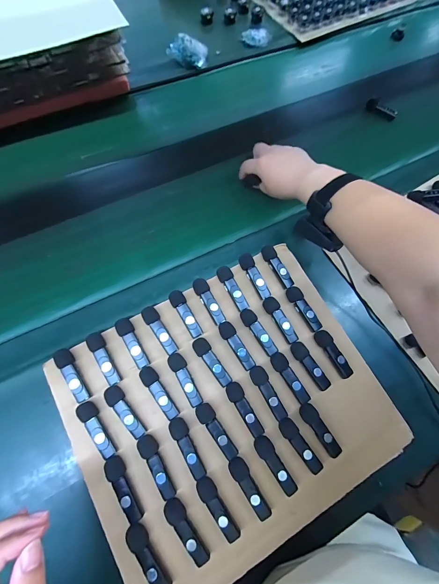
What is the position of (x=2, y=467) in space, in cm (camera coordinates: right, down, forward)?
(-26.5, 21.5, 32.8)

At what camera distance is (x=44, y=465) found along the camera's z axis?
330 millimetres

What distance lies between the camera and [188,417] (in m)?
0.312

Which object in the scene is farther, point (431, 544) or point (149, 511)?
point (431, 544)

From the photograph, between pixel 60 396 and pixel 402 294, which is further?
pixel 60 396

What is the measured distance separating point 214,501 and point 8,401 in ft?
0.935

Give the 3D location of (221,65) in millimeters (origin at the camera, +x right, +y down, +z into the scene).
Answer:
(4, -503, 595)

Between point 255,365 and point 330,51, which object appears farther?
point 330,51

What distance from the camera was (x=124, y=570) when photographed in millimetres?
268

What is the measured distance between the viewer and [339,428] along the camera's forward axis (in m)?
0.322

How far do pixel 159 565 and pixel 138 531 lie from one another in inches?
1.43

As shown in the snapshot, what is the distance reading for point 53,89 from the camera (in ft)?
1.587

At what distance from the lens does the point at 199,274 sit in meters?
0.418

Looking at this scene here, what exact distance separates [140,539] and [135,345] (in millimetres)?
192

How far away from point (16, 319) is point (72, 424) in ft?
0.628

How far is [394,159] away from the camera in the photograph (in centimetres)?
55.2

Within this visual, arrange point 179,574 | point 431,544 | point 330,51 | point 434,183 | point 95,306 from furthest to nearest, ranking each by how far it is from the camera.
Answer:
point 431,544 → point 330,51 → point 434,183 → point 95,306 → point 179,574

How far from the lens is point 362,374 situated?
33.6 cm

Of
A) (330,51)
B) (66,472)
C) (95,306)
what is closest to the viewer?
(66,472)

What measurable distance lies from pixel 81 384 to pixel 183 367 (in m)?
0.115

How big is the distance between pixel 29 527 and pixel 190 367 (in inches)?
7.26

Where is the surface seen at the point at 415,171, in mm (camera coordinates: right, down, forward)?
(462, -285, 633)

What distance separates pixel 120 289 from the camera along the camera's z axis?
0.418 metres
